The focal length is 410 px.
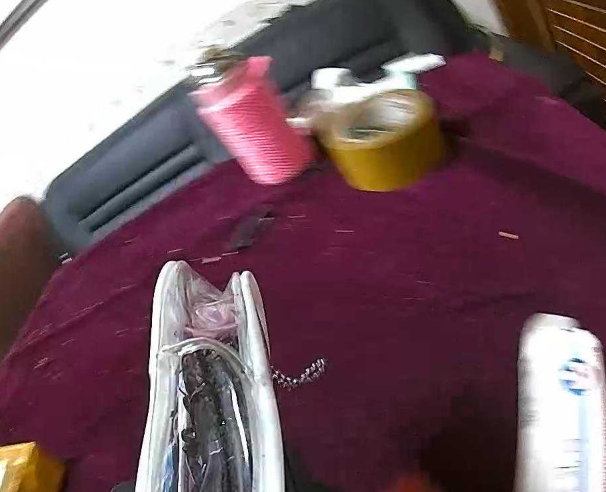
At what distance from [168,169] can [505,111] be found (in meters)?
1.292

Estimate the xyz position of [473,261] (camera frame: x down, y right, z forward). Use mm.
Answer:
(5, 116, 263)

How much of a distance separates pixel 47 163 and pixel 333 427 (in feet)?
6.390

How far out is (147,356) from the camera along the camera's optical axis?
0.359 meters

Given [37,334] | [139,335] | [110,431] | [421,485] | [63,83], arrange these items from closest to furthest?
1. [421,485]
2. [110,431]
3. [139,335]
4. [37,334]
5. [63,83]

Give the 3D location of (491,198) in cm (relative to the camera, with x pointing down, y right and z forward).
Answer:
(-4.4, 14.8, 29.7)

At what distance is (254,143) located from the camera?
0.461 meters

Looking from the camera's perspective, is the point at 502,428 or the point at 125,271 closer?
the point at 502,428

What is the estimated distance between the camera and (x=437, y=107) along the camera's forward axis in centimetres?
43.8

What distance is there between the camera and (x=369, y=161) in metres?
0.362

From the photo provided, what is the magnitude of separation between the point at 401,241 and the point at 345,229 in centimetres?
6.3

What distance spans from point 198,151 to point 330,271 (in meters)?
1.219

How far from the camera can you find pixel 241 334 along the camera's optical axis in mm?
110

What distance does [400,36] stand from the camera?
1258mm

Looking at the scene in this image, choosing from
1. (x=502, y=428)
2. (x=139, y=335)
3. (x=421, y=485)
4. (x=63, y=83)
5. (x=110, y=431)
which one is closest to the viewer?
(x=421, y=485)

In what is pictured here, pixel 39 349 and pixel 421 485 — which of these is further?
pixel 39 349

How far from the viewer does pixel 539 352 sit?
17.5cm

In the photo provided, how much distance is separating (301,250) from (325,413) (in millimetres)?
169

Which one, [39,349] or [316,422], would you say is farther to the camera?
[39,349]

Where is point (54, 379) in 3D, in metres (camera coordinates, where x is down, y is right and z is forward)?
(0.159, -0.314, 0.429)

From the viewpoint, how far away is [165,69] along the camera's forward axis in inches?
59.29

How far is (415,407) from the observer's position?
203 mm

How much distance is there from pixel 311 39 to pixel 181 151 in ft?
2.051
